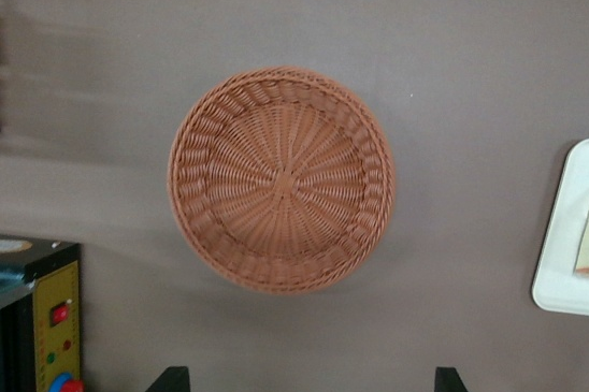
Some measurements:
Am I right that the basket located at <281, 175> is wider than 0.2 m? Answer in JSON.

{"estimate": true}

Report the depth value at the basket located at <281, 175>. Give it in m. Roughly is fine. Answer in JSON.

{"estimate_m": 0.58}

